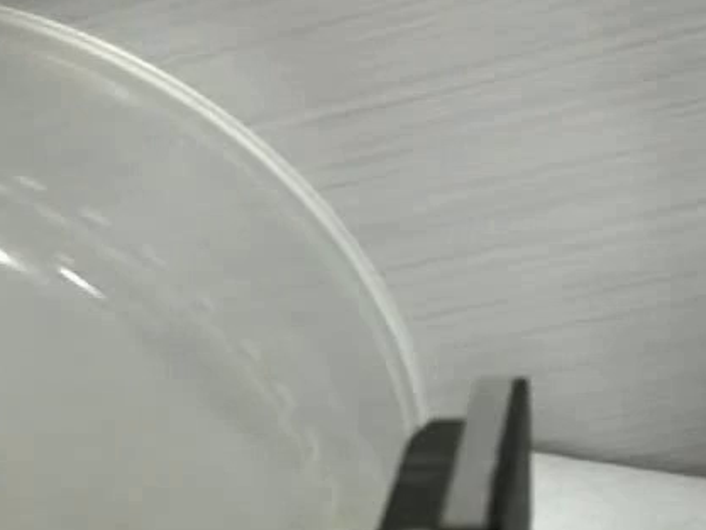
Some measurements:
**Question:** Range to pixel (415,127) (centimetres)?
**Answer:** It's about 30.0 centimetres away.

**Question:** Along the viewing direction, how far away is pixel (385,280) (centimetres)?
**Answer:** 32.3 centimetres, roughly.

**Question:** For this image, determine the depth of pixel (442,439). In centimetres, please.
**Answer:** 14.6 centimetres or so.

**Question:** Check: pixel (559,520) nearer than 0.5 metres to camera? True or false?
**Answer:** True.

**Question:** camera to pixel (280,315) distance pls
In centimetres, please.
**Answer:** Pixel (280,315) sits about 32.3 centimetres away.

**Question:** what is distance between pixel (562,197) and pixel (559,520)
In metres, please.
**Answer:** It comes to 0.082 metres.

